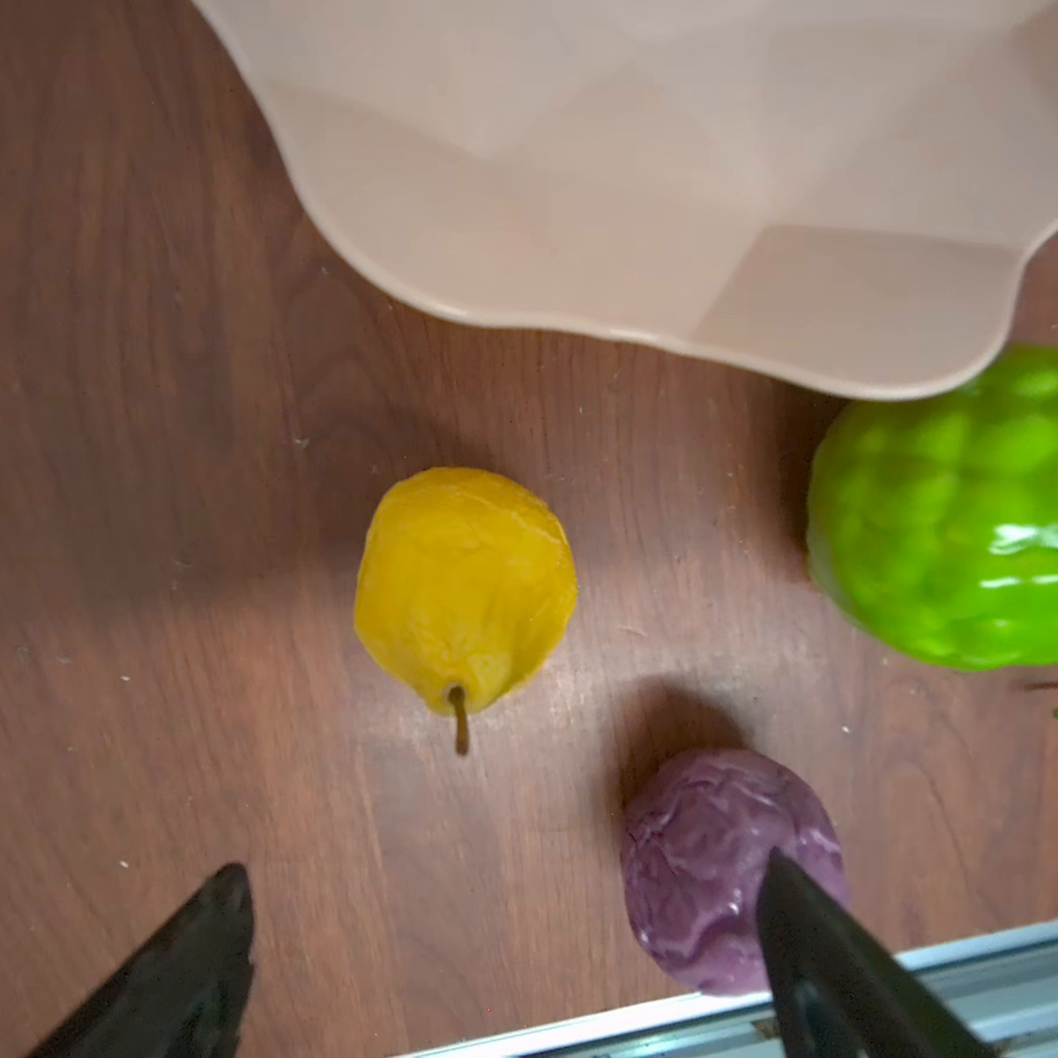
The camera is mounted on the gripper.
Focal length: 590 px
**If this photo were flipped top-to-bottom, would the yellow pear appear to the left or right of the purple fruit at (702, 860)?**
left

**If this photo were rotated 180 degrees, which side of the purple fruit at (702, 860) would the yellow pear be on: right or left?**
right

